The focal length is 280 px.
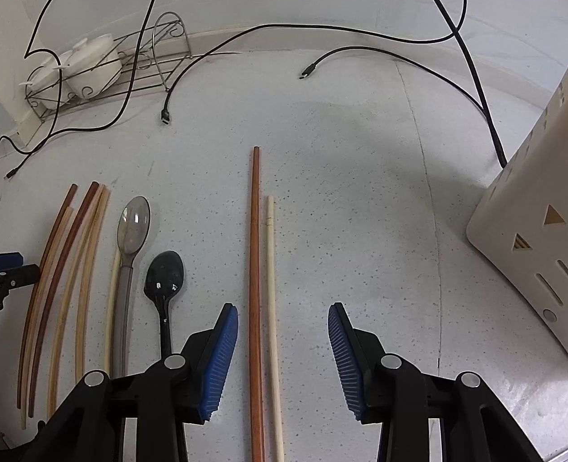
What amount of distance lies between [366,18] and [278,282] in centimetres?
34.8

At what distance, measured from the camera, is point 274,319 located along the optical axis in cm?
16.9

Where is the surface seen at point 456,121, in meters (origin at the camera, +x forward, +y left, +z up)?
(0.249, -0.193, 0.125)

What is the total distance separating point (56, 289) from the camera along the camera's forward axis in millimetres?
188

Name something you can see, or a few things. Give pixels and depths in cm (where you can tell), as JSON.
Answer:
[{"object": "black spoon", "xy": [165, 281], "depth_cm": 17.9}, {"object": "pale chopstick", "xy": [273, 319], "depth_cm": 16.8}, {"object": "cream utensil holder", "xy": [563, 247]}, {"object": "reddish chopstick", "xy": [256, 274], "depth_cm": 18.3}]

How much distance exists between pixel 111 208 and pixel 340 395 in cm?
24.4

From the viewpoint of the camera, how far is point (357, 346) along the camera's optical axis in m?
0.084

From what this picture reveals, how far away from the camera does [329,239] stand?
19.4cm

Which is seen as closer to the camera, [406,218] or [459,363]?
[459,363]

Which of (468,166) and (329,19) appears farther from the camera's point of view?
(329,19)

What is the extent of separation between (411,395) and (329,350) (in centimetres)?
10.4

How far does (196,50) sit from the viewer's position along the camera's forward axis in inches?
13.18

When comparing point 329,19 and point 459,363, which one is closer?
point 459,363

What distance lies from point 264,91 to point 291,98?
0.119ft

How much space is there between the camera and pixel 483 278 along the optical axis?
16.9 cm

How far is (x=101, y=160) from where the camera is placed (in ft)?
0.845

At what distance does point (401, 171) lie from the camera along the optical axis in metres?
0.218

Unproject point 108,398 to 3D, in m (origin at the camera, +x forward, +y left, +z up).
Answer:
(0.058, 0.052, -0.048)
